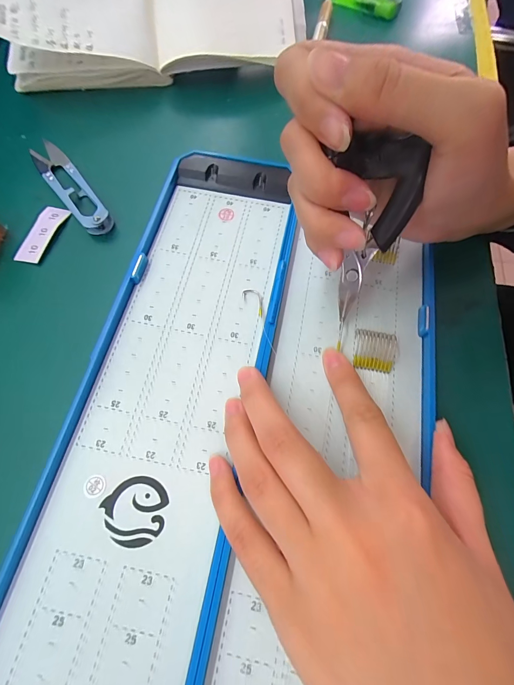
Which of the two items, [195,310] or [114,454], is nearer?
[114,454]

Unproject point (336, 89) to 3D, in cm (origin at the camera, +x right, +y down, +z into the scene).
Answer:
(2.8, -9.0, 11.0)

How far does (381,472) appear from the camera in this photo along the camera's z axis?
116 millimetres

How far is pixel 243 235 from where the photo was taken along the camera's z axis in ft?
0.664

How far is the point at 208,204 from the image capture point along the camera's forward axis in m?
0.212

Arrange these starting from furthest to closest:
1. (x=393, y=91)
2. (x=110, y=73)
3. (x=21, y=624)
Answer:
(x=110, y=73)
(x=21, y=624)
(x=393, y=91)

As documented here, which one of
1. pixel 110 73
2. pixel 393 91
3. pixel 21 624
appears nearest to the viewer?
pixel 393 91

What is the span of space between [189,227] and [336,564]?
0.195 m

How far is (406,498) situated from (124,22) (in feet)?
1.209

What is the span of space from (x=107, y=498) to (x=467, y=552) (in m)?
0.150

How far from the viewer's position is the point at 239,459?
0.417ft

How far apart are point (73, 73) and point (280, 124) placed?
0.571 feet

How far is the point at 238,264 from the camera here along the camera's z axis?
0.194 m

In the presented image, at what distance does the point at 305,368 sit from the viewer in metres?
0.169

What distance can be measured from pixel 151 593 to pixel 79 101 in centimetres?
36.4

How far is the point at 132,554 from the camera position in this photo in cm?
13.6

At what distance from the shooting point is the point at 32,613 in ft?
0.419

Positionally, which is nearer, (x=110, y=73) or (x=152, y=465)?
(x=152, y=465)

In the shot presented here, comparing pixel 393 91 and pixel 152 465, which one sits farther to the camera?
pixel 152 465

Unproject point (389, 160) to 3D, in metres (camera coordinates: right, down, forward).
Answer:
(0.056, -0.078, 0.131)

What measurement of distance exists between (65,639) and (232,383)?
0.407 ft

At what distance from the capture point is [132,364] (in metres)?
0.168

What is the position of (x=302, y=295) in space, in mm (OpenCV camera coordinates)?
(27, -29, 186)
